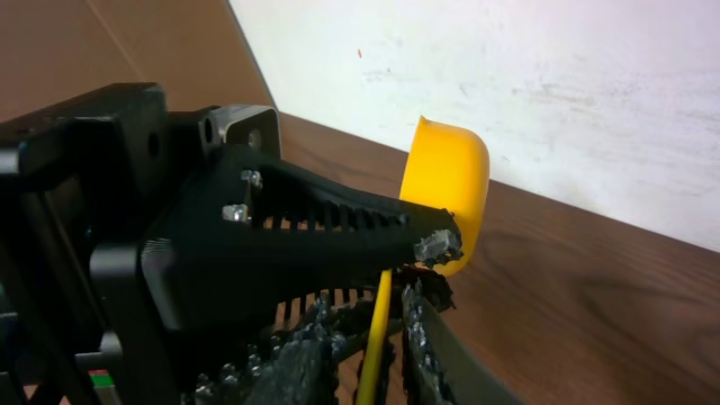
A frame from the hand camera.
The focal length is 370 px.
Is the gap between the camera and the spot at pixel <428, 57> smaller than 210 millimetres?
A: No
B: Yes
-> A
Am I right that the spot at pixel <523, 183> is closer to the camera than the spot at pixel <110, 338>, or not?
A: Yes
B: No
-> B
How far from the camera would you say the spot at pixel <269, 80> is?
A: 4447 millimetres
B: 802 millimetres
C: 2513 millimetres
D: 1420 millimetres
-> B
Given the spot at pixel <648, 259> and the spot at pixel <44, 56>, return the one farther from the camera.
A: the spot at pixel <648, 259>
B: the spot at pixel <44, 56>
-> B
